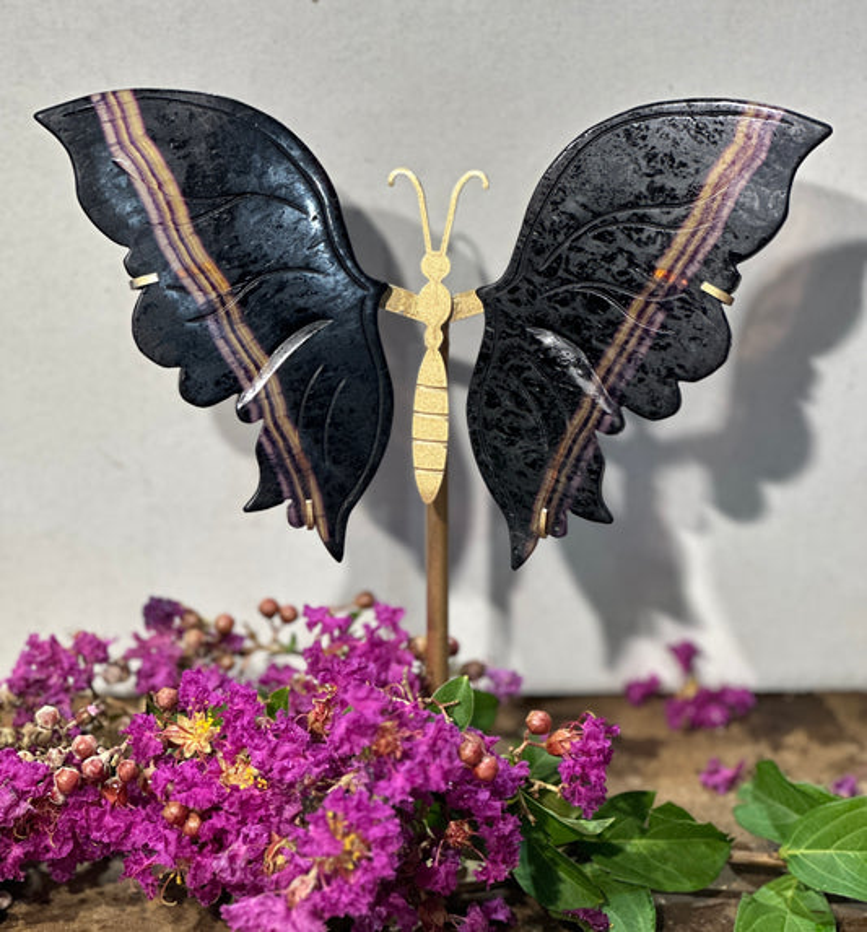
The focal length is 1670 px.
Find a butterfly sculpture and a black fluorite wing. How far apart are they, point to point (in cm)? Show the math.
Butterfly sculpture: pixel (544, 317), depth ≈ 59.3 cm
Black fluorite wing: pixel (241, 283), depth ≈ 59.6 cm
Difference in the image plane ≈ 10.8 cm
Depth difference = 59.6 − 59.3 = 0.3 cm
Total distance = √(difference in the image plane² + depth difference²) = √(10.8² + 0.3²) = 10.8 cm
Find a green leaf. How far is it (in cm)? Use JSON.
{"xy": [662, 849], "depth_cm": 61.6}
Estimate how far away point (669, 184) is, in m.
0.57
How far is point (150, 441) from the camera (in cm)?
72.4
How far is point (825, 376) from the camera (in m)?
0.72
